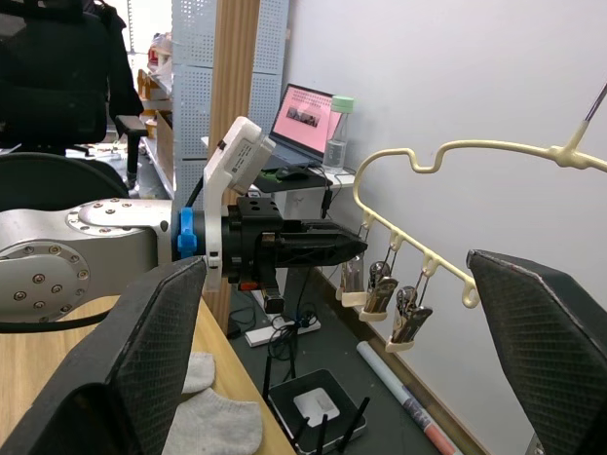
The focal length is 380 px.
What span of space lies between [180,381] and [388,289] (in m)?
0.229

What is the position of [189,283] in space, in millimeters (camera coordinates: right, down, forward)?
(-27, 13, 93)

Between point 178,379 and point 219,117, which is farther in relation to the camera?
point 219,117

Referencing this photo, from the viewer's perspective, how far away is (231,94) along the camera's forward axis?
485mm

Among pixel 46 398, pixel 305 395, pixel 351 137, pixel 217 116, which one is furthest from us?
pixel 351 137

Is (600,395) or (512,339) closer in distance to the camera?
(600,395)

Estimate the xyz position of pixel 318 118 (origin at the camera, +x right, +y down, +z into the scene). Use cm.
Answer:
(5.5, -40.6, 142.7)

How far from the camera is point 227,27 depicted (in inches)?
17.95

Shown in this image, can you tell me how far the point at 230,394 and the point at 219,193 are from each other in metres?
0.273

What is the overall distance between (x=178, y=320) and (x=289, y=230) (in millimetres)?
197

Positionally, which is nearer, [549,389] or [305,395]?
[549,389]

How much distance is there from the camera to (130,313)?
0.071 metres

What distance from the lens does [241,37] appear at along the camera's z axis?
0.466m

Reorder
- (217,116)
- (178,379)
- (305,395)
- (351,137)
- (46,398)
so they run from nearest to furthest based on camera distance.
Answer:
(46,398) → (178,379) → (217,116) → (305,395) → (351,137)

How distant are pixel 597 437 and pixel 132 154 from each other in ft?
5.154

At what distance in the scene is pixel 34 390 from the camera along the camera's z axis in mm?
397

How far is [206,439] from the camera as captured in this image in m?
0.369

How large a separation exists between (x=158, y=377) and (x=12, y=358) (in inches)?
18.88

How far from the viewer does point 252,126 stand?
0.248 m

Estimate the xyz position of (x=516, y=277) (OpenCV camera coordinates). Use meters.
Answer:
(0.047, 0.011, 0.083)

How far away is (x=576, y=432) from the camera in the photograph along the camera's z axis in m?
0.065

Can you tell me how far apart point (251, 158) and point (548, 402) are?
214 millimetres

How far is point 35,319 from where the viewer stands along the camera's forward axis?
21.8 cm
